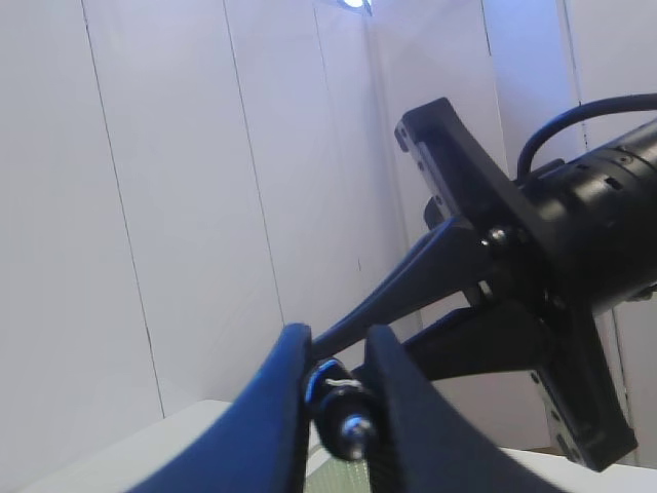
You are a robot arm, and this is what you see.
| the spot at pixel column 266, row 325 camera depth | 53.0 in |
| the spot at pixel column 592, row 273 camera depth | 7.8 in |
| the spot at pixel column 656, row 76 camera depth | 57.6 in |
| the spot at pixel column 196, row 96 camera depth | 49.7 in |
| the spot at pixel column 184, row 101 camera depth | 48.5 in |
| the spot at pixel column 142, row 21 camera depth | 46.3 in |
